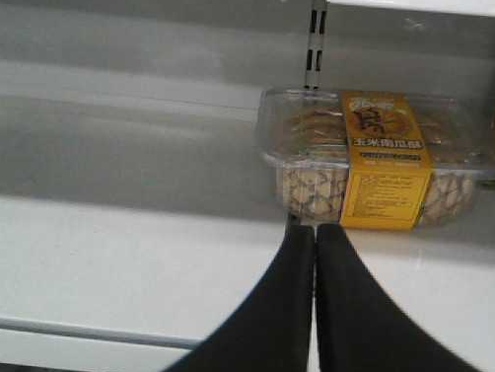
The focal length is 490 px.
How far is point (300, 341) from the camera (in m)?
0.07
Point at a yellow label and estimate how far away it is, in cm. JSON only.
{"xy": [389, 161], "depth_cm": 43.0}
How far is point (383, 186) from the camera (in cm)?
44.1
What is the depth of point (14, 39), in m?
0.64
